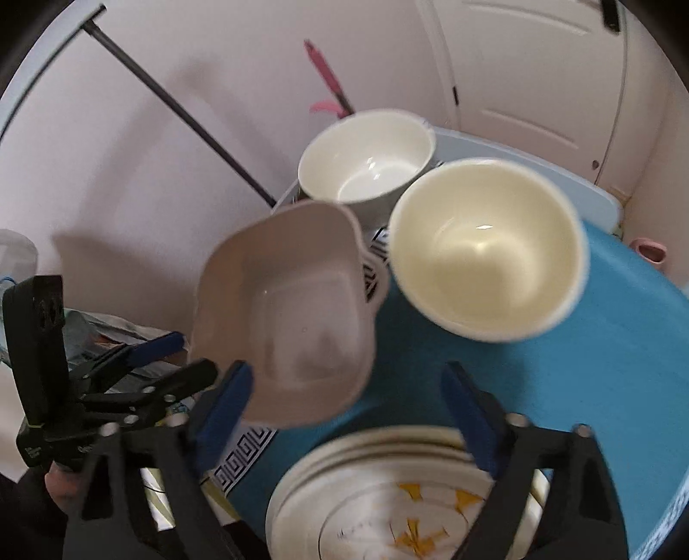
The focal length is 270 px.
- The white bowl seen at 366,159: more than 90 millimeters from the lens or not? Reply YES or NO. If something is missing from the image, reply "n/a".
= YES
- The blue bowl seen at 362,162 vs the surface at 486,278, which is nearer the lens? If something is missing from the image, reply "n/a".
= n/a
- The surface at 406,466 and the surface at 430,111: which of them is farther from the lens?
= surface at 430,111
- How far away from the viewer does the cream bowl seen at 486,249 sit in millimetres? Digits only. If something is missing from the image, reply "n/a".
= 155
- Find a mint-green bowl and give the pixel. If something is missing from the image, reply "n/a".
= n/a
